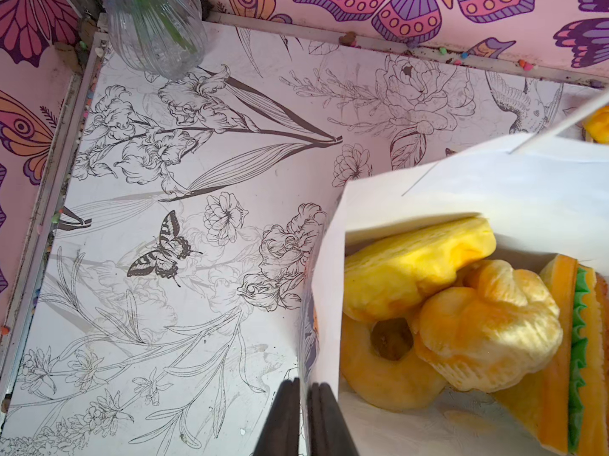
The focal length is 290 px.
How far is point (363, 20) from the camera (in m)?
0.396
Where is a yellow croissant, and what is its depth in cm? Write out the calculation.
Location: (488, 333)
Endpoints: (439, 371), (544, 285)
Apparent size = √((544 − 439)² + (371 − 285)²) = 136 px
Physical size ≈ 7.6 cm
Depth = focal length × physical size ÷ apparent size = 290 × 7.6 ÷ 136 = 16.2 cm
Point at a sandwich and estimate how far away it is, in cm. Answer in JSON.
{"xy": [570, 403], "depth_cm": 16.8}
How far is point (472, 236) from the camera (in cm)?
16.5
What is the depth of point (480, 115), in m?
0.395
